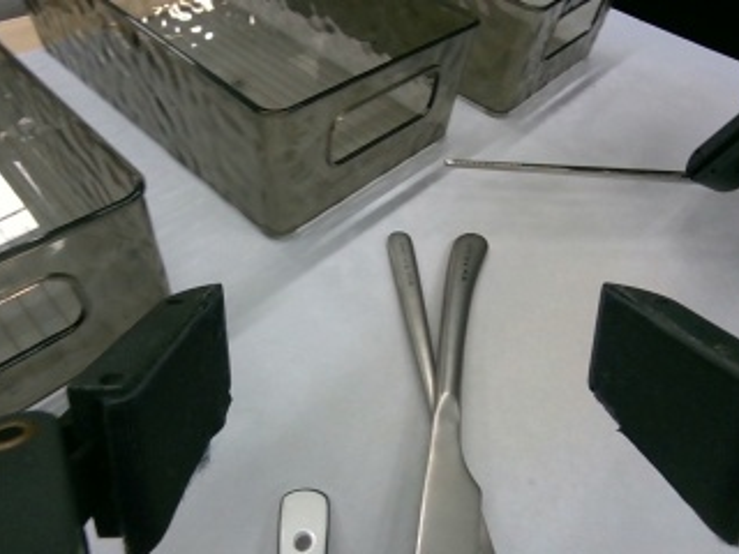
Is pixel (118, 365) less than 3 cm out from the lens?
(A) No
(B) Yes
(A) No
Give me the range from the camera to pixel (622, 333).
(A) 5 cm
(B) 17 cm
(C) 9 cm
(D) 3 cm
(C) 9 cm
Find the real distance, not the image one, between pixel (710, 287) and pixel (622, 333).
(A) 23 cm
(B) 15 cm
(C) 9 cm
(D) 6 cm
(A) 23 cm
Give me the range from the camera to pixel (710, 287).
(A) 27 cm
(B) 14 cm
(C) 3 cm
(D) 7 cm
(A) 27 cm
Based on this photo, what's the distance between pixel (118, 365) and pixel (146, 333)? A rough figure will do.
1 cm
Who's closer to the camera, pixel (370, 333) or pixel (435, 130)?
(A) pixel (370, 333)
(B) pixel (435, 130)
(A) pixel (370, 333)
Guess how far pixel (146, 333) is from the lens.
(A) 13 cm
(B) 22 cm
(C) 8 cm
(C) 8 cm
